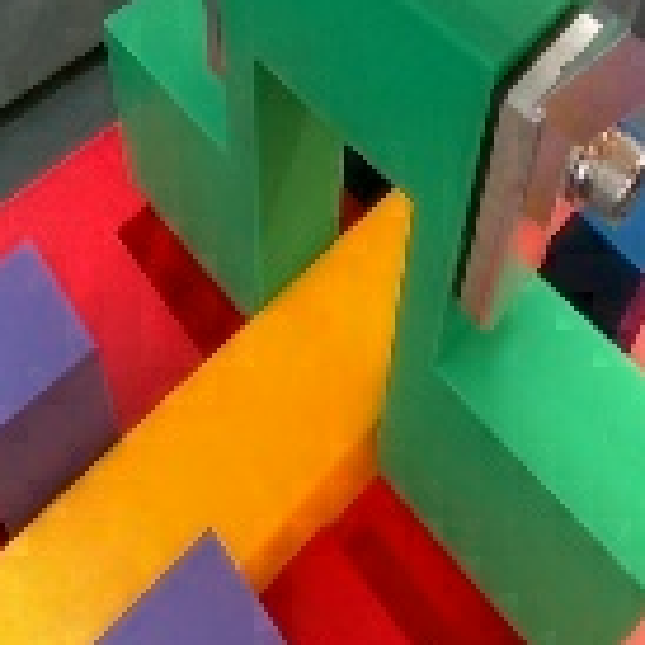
Prompt: Please report the distance between the lens and the spot at pixel x=388, y=468.
A) 0.441 meters
B) 0.285 meters
C) 0.184 meters
D) 0.119 meters
Response: C

Prompt: Give me the depth of the spot at pixel x=623, y=256.
A) 0.174 meters
B) 0.286 meters
Response: A

Prompt: Which is the closer of the two, the spot at pixel x=581, y=242 or the spot at pixel x=576, y=562?
A) the spot at pixel x=576, y=562
B) the spot at pixel x=581, y=242
Response: A

